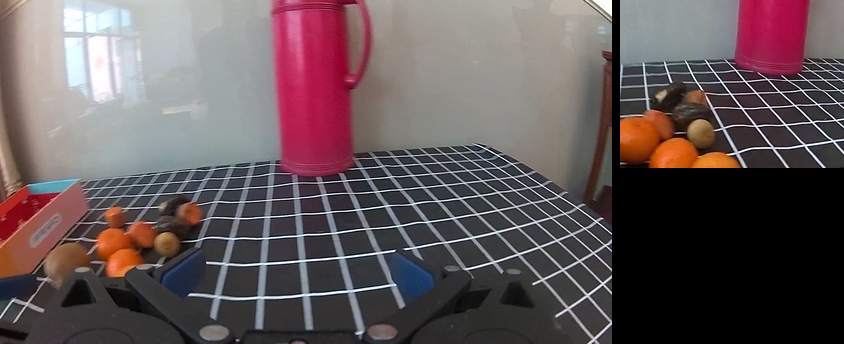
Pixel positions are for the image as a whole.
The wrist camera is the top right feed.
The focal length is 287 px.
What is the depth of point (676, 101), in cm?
33.5
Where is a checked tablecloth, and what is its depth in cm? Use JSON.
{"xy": [824, 122], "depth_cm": 33.3}
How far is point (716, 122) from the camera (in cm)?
32.5
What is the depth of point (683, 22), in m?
0.534
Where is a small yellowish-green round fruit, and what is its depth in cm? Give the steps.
Pixel: (700, 133)
Opposite edges: (691, 122), (711, 144)
Size in the image = sqrt((711 - 691)^2 + (144 - 122)^2) = 30 px
Real size: about 2.9 cm
Distance from the camera = focal length * real size / size in the image = 287 * 2.9 / 30 = 27.7 cm
